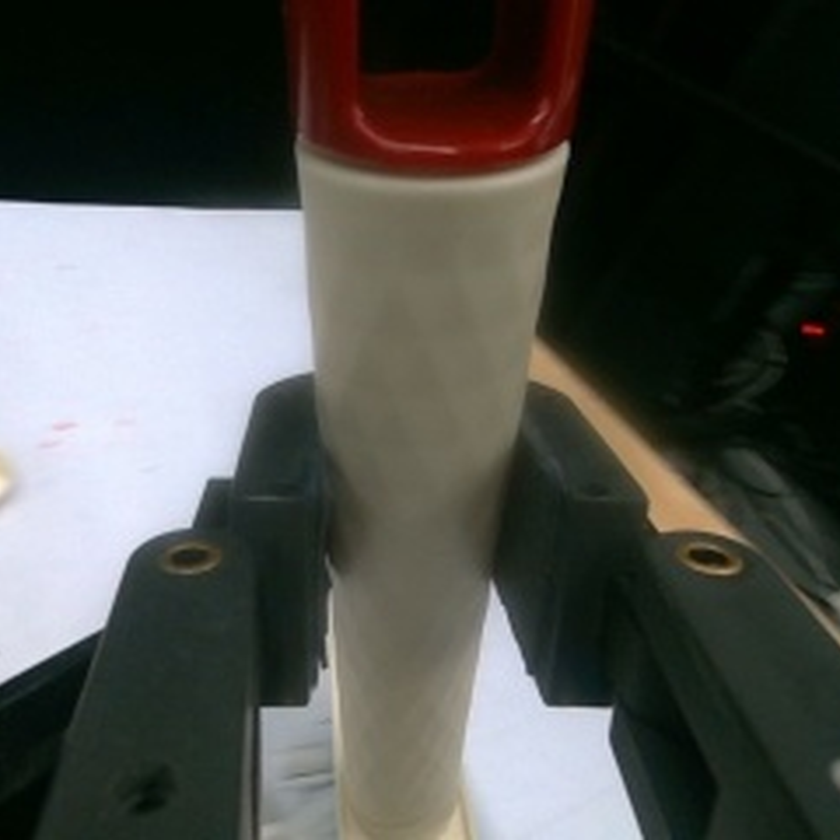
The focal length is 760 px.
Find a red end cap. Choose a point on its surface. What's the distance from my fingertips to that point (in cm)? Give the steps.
Where the fingertips would meet: pixel (405, 464), depth ≈ 11.2 cm
Red end cap: pixel (474, 120), depth ≈ 6.8 cm
Forward = object depth - fingertip depth = 6.8 - 11.2 = -4.4 cm
Right of the fingertips ≈ 0.3 cm
Down from the fingertips ≈ -3.3 cm
Distance = sqrt(forward^2 + right^2 + down^2) = sqrt((-4.4)^2 + 0.3^2 + (-3.3)^2) = 5.5 cm
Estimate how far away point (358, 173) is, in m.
0.067
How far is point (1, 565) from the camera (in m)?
0.248
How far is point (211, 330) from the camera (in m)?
0.387
